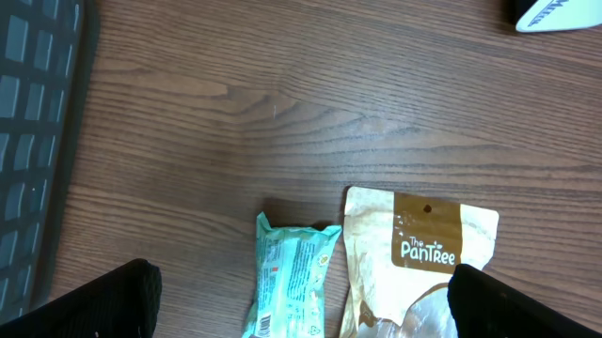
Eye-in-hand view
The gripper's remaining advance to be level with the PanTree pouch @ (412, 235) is 0.150 meters.
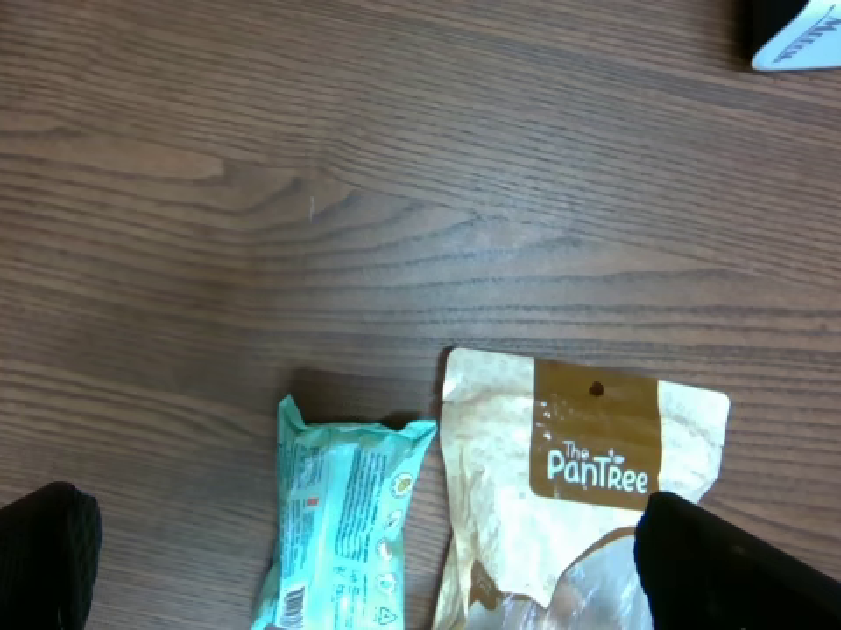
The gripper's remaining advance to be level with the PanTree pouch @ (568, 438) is 0.151 meters.
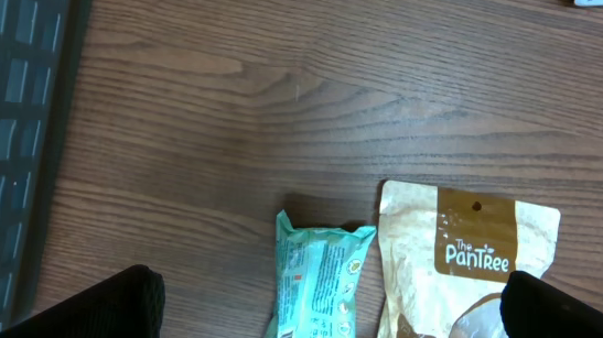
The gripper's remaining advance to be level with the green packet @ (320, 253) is 0.139 meters.
